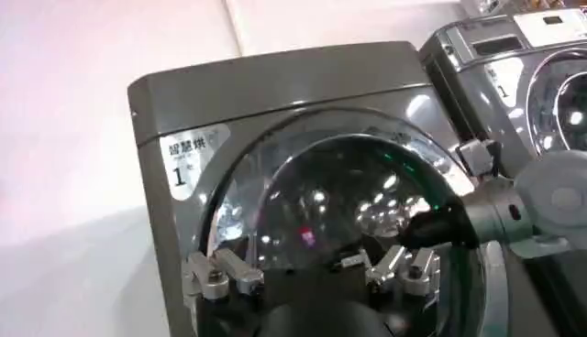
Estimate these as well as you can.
(1) From where the camera stands, is point column 203, row 99 or point column 9, row 233 closer? Answer in JSON.
Solution: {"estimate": "point column 203, row 99"}
(2) Find the depth of the door @ column 339, row 201. Measure in mm. Answer in JSON.
Solution: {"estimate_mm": 572}
(3) Which sits further from the lens, point column 126, row 250 or point column 452, row 16? Answer in JSON.
Solution: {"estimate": "point column 452, row 16"}
(4) Point column 214, row 18: less than 800mm from camera? Answer in JSON.
Solution: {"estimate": false}
(5) If you stretched a string from point column 333, row 185 straight to point column 203, row 99, how long would it be, in mm? Answer in JSON.
Solution: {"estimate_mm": 292}
(6) What's the depth to point column 157, row 279, in mm? Answer in JSON.
Solution: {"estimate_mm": 1118}
(7) Work out how far point column 333, row 185 is from the camera's viewpoint. Measure in mm. Answer in JSON.
Solution: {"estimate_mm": 574}
